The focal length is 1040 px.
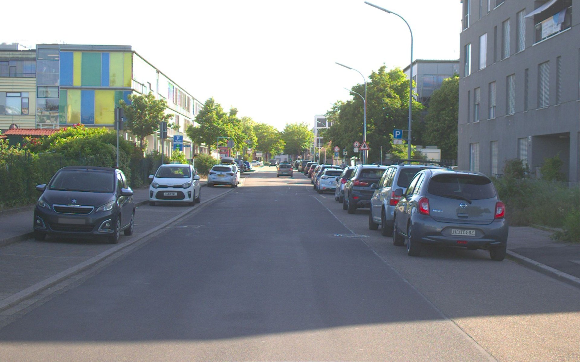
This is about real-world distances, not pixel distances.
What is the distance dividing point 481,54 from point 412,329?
68.4 metres

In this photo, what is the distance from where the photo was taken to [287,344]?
887 centimetres

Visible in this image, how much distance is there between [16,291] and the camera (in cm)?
1204

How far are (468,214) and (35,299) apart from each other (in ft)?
26.8

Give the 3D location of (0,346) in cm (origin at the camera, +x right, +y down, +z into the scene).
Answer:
(-240, 140, 864)

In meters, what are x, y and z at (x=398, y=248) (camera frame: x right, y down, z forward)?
(2.09, 1.33, 19.55)

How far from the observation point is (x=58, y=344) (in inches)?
344

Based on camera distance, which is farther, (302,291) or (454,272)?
(454,272)

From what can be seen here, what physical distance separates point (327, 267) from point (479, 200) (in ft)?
11.9

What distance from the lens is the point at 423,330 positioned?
9.76m

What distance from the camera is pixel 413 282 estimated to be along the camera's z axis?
45.4ft

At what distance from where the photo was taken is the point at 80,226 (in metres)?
19.6

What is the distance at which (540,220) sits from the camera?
25.1 metres

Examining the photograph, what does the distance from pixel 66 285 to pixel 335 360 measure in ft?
19.9

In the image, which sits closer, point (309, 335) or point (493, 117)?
point (309, 335)

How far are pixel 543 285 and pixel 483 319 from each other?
4.09 meters

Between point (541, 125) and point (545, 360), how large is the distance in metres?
51.2

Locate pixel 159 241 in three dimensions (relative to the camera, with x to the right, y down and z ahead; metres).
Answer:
(-2.60, 1.28, 20.92)

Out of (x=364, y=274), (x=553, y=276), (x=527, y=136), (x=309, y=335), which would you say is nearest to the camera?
(x=309, y=335)

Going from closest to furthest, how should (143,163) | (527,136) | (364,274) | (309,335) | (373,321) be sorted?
(309,335)
(373,321)
(364,274)
(143,163)
(527,136)

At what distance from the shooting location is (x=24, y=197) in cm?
2750

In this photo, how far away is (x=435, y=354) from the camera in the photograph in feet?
28.0

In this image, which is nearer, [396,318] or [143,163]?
[396,318]
